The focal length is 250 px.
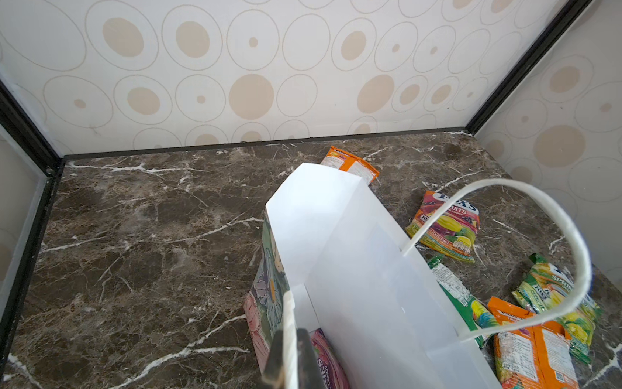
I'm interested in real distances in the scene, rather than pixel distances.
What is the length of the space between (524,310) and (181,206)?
0.67 meters

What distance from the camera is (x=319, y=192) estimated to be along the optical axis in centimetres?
22.8

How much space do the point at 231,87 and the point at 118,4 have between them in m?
0.22

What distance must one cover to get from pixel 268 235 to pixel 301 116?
0.51 metres

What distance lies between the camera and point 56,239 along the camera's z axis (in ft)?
1.25

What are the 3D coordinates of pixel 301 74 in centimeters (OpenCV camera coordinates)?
(-2.4, -25.5, 57.2)

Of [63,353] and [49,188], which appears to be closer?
[63,353]

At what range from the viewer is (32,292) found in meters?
0.33

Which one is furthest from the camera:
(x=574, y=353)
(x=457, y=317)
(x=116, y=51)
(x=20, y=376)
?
(x=574, y=353)

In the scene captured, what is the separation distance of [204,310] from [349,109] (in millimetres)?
572

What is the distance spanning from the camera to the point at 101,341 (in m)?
0.32

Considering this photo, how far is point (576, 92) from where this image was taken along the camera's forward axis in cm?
69.3

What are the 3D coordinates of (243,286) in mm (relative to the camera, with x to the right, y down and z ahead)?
(-117, 148, 411)

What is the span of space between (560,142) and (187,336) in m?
0.98

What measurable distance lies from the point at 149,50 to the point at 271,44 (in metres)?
0.23

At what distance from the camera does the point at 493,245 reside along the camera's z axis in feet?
1.95

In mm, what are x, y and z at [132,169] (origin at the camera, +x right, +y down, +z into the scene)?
(-380, -49, 496)

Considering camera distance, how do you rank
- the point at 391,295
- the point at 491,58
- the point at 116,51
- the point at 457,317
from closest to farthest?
the point at 457,317 → the point at 391,295 → the point at 116,51 → the point at 491,58

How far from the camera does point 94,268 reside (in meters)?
0.37

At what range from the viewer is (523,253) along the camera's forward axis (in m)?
0.60

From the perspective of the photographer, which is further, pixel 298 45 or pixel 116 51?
pixel 298 45

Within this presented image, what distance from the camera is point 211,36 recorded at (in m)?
0.45

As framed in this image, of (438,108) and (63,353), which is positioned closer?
(63,353)
